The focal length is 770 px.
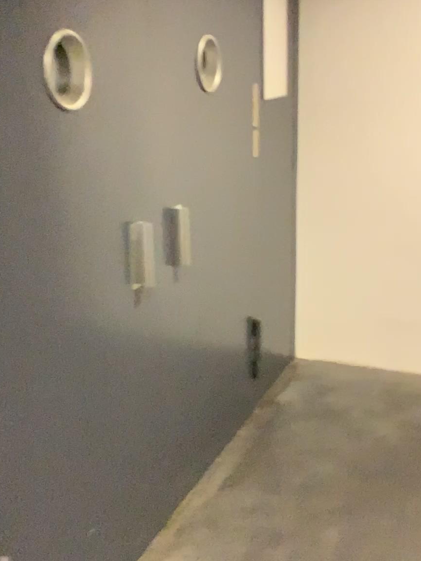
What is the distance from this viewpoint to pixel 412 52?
11.4 ft

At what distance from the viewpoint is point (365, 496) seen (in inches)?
112

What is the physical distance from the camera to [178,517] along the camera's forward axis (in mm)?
2733

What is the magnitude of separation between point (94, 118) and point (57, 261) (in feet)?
1.32

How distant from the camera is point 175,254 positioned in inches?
101

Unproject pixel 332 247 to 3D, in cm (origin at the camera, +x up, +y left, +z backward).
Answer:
(17, -61, -387)

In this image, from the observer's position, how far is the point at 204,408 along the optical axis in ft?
9.77

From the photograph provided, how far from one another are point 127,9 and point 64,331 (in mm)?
915

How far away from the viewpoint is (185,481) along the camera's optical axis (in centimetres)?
286

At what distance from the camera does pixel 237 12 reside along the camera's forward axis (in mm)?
2936

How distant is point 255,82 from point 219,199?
60cm

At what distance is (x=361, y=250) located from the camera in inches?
151

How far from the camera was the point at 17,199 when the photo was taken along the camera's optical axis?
5.87 feet

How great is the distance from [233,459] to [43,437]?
1.28m

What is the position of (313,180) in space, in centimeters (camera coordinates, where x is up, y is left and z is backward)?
(49, -51, -378)

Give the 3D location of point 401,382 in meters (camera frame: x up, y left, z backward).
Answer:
(-0.50, -0.94, -3.79)
